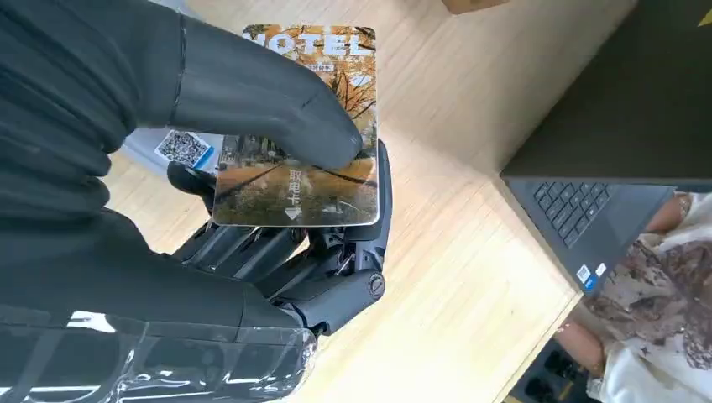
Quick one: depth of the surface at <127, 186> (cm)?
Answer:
Depth: 22.6 cm.
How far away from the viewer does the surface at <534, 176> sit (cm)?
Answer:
Roughly 31.3 cm from the viewpoint.
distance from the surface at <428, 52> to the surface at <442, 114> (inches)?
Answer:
The distance is about 2.1 in.
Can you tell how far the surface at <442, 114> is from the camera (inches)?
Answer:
Its depth is about 12.5 in.
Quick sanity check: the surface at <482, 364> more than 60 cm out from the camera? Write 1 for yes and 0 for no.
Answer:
0
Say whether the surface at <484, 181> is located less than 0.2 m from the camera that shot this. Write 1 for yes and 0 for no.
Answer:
0
